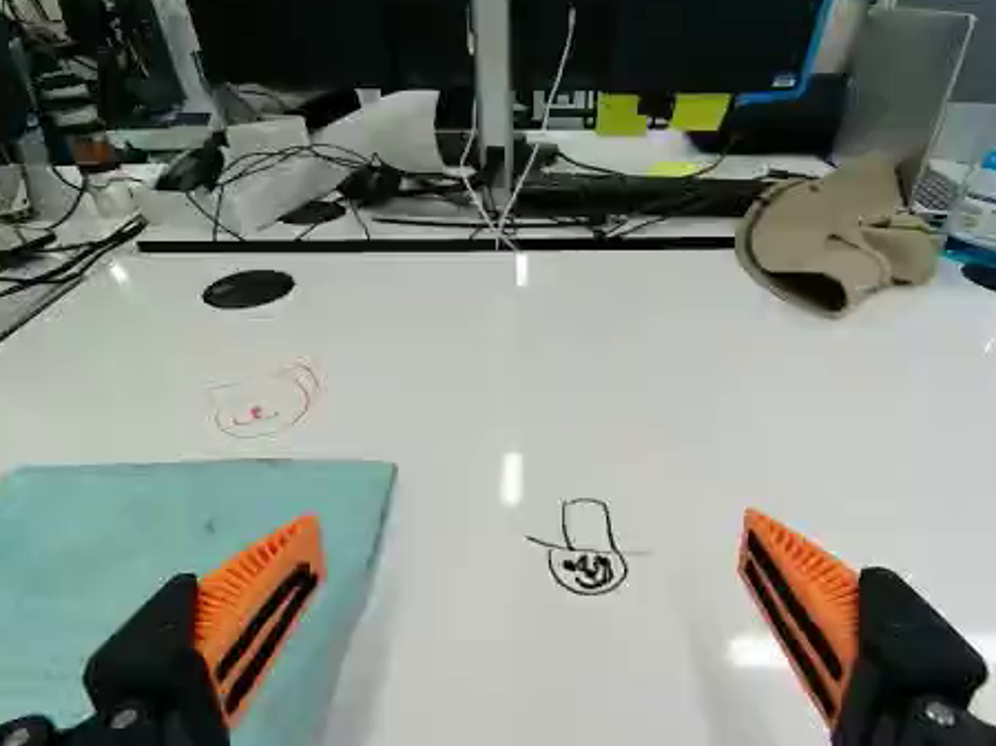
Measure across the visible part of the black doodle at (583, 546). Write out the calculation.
Real size ≈ 4.0 cm
Edge pixels: (548, 558), (613, 537)
Apparent size = sqrt((613 - 548)^2 + (558 - 537)^2) = 68 px
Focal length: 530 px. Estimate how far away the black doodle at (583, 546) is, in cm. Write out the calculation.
Depth = focal length * real size / apparent size = 530 * 4.0 / 68 = 31.2 cm
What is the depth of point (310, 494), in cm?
31.3
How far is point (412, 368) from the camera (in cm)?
43.5
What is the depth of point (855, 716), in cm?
11.6
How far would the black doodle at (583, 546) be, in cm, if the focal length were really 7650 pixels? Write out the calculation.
Depth = focal length * real size / apparent size = 7650 * 4.0 / 68 = 450.0 cm
